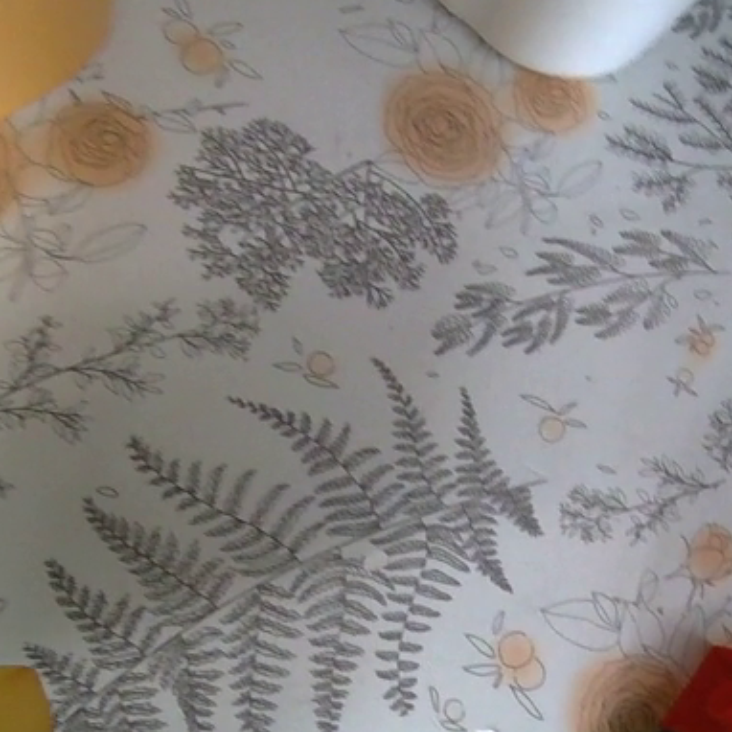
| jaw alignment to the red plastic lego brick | 9 centimetres right, 9 centimetres down. |
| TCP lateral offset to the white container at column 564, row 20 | 5 centimetres right. |
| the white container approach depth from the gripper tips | 18 centimetres. |
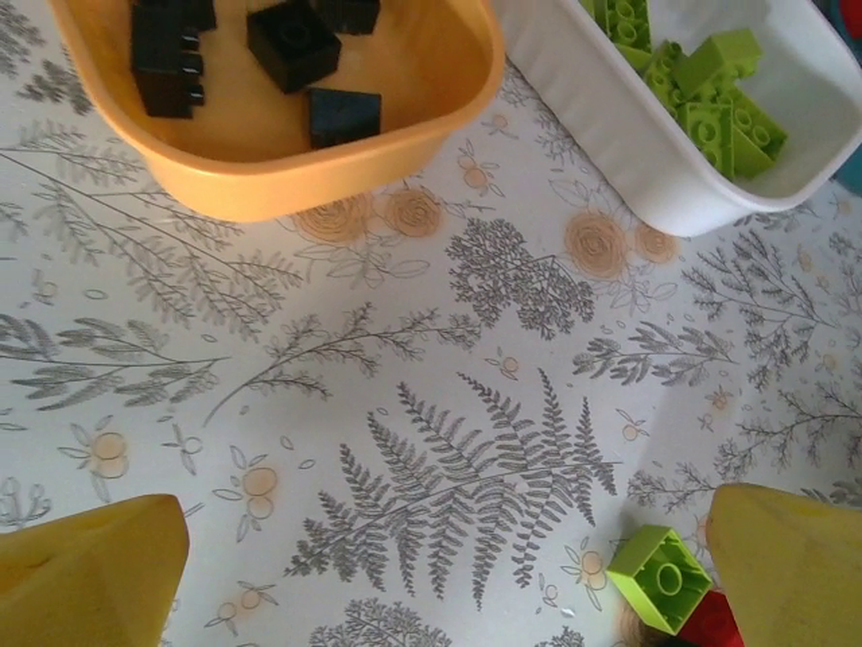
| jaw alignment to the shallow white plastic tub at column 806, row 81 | 23 centimetres right, 7 centimetres up. |
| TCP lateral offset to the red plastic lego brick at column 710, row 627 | 12 centimetres right. |
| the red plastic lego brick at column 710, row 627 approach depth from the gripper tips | 8 centimetres. |
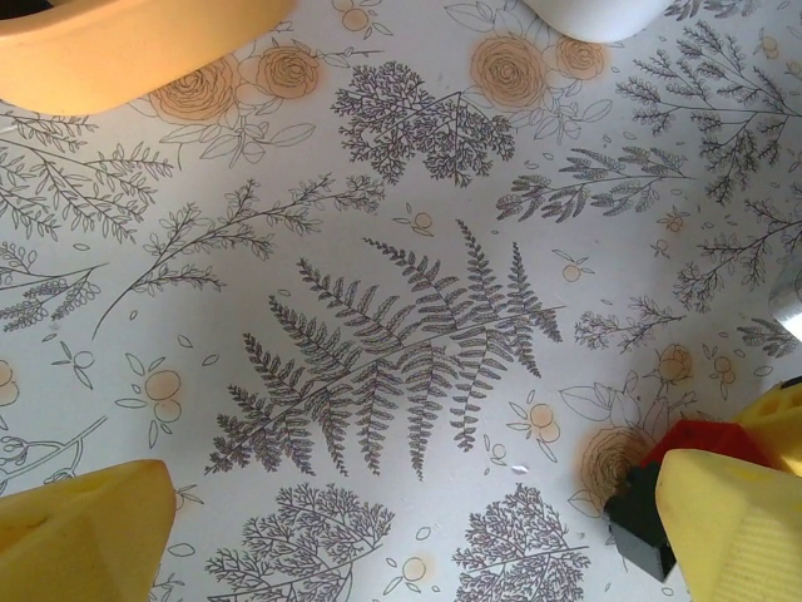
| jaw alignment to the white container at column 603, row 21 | 9 centimetres right, 9 centimetres up. |
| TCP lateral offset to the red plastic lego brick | 13 centimetres right. |
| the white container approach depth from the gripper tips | 19 centimetres. |
